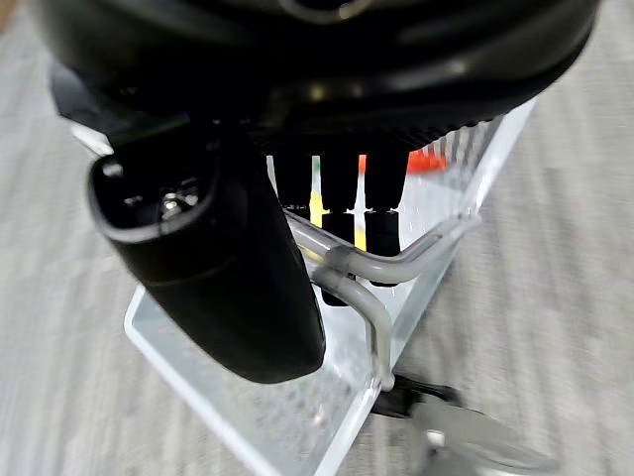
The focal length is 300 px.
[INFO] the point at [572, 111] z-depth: 60 centimetres
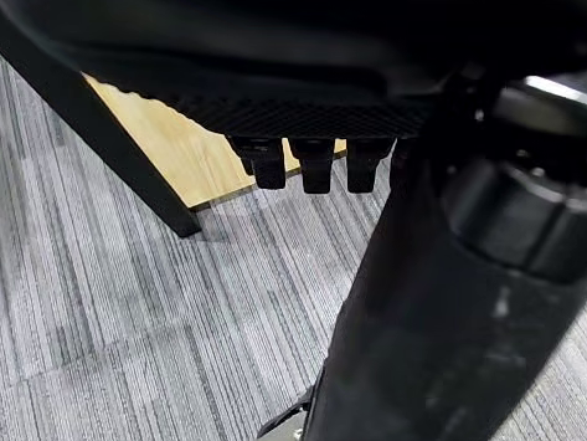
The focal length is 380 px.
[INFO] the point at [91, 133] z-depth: 42 centimetres
